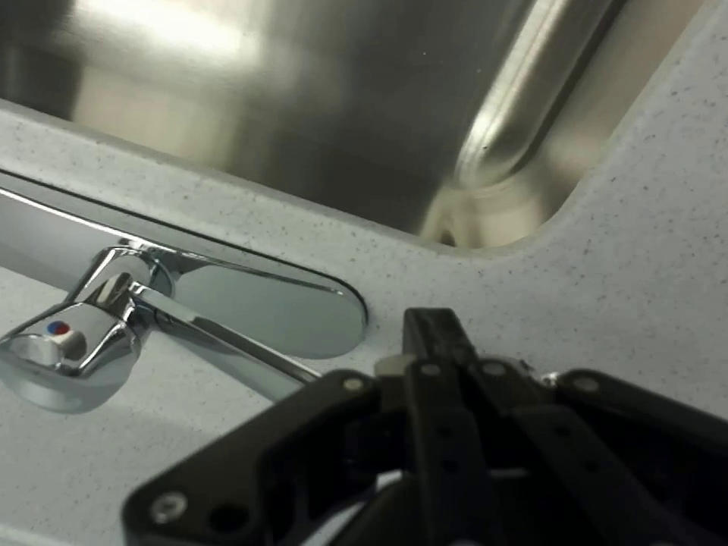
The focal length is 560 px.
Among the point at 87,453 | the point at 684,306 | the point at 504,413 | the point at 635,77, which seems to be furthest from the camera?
the point at 87,453

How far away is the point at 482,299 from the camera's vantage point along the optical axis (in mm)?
306

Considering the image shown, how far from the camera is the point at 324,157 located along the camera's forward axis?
0.409 metres

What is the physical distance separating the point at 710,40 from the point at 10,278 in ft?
1.225

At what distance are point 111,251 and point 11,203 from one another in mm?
58

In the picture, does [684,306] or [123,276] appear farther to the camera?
[684,306]

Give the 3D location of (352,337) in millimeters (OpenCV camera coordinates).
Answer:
(-7, 38, 322)

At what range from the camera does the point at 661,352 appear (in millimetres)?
318

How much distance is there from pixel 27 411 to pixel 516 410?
0.368 m

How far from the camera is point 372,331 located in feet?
1.076

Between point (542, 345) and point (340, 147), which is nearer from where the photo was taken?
point (542, 345)

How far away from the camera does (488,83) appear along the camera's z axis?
0.375m

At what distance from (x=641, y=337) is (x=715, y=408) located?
7.6cm

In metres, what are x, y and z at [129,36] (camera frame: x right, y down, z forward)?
(-0.164, -0.166, 0.378)

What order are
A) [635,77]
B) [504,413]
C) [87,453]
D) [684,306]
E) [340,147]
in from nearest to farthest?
[504,413] → [635,77] → [684,306] → [87,453] → [340,147]

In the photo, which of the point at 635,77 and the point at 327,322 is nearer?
the point at 635,77

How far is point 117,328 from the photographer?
24.1cm

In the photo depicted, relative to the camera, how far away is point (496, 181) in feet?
1.249

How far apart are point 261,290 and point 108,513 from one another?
0.573ft

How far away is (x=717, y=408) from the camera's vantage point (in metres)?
0.341

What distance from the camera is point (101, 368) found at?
22.3 centimetres

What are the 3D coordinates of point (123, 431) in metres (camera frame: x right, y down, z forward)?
(-0.167, 0.111, 0.375)

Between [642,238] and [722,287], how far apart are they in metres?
0.052
